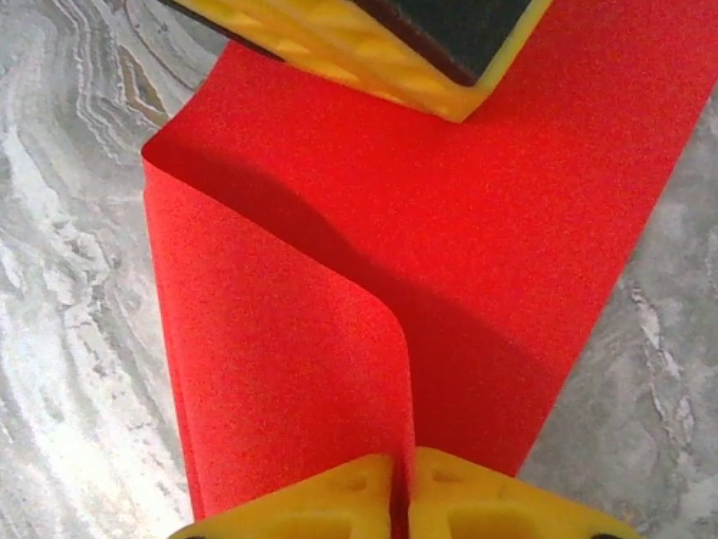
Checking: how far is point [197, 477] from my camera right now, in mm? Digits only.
112

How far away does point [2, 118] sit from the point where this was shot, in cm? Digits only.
13.7

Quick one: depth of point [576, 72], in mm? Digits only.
112

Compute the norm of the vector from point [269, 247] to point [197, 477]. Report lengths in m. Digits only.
0.047

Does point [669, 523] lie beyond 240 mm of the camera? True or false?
False.

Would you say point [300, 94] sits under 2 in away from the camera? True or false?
False.

